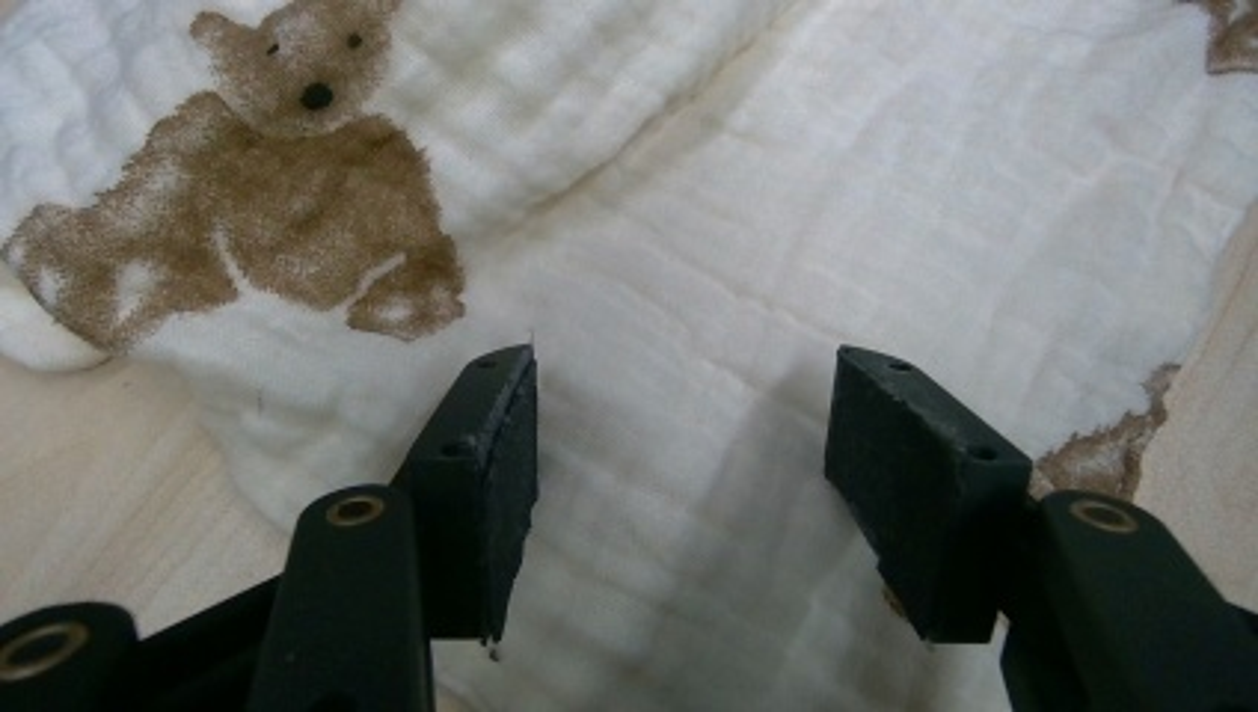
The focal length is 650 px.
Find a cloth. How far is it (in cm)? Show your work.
Pixel: (752, 185)
Endpoints: (134, 354), (1185, 354)
Size in the image = 1185 − 134 = 1051 px
True size ≈ 19.3 cm
Distance from the camera = focal length × true size / size in the image = 650 × 19.3 / 1051 = 11.9 cm
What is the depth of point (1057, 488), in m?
0.111
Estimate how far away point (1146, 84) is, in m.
0.143
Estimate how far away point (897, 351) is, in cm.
12.0
